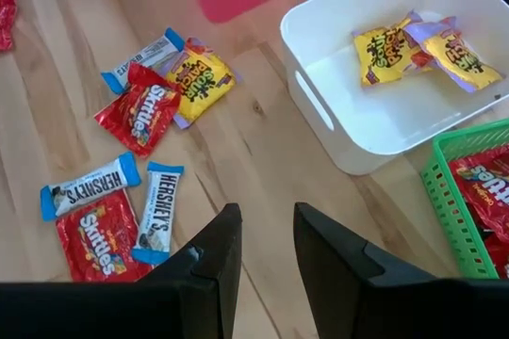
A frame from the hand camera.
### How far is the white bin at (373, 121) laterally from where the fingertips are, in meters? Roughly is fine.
0.11 meters to the right.

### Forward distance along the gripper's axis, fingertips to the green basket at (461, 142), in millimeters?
125 millimeters.

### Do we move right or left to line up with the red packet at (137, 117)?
Left.

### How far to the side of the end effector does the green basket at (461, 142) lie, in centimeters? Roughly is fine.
15 centimeters to the right.

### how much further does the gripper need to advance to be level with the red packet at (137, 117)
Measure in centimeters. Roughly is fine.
20 centimeters.

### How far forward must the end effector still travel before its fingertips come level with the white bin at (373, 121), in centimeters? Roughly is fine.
19 centimeters.

